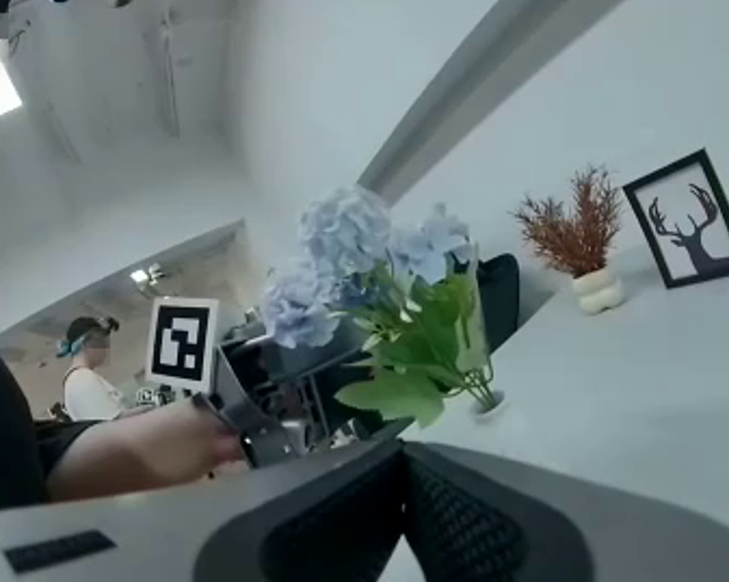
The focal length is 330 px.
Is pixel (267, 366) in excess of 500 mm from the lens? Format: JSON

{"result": false}

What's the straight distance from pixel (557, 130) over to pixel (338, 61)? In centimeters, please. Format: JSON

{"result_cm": 90.6}

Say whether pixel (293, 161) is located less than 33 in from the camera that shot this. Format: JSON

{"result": false}

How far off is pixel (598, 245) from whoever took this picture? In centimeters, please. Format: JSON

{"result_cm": 50.7}

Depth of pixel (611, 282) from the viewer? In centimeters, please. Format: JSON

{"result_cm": 50.1}

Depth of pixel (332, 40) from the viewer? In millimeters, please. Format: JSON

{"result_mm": 1141}

